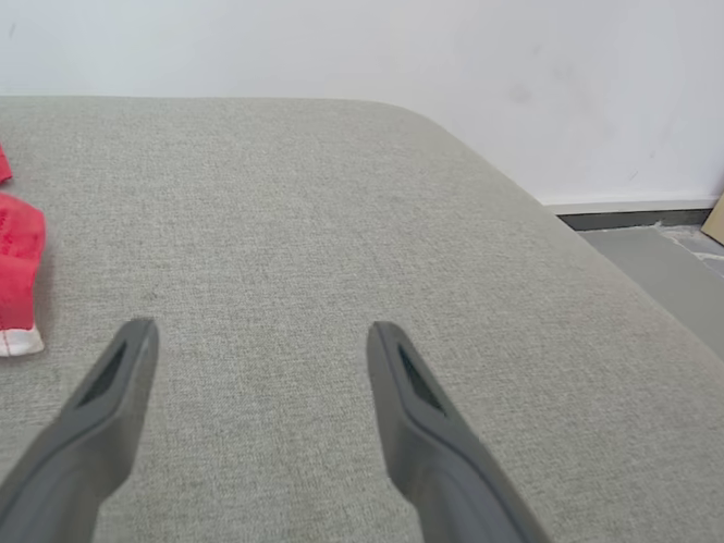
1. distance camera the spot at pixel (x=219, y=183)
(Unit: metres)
0.297
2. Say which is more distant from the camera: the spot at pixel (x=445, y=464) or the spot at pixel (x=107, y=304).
spot at pixel (x=107, y=304)
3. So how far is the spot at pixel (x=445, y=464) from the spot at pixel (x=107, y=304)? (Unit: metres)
0.173
